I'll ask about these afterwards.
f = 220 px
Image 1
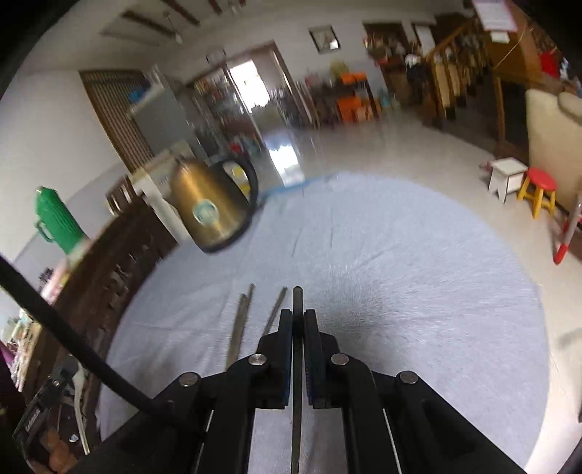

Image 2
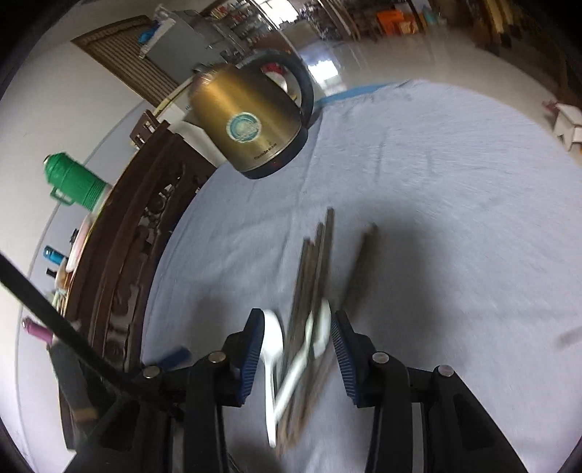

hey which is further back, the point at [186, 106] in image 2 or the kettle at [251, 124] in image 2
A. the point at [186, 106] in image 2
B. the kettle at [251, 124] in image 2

A.

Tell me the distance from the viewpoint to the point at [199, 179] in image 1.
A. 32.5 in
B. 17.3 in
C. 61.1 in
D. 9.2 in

B.

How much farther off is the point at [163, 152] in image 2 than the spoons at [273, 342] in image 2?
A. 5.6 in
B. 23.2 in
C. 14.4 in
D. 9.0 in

C.

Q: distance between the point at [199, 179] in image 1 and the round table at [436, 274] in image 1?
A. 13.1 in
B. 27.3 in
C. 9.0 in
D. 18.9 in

D.

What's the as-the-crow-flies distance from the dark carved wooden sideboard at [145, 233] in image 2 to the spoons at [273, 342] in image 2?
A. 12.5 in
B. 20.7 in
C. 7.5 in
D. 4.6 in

B.

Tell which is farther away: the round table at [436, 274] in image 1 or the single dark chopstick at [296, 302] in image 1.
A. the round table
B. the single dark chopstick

A.

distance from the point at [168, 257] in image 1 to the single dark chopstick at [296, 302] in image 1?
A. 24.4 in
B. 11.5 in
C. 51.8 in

A.

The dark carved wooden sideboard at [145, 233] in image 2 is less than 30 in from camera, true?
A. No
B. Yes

B.

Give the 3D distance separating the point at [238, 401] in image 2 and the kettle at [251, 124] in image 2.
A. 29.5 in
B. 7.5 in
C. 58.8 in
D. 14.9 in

D.

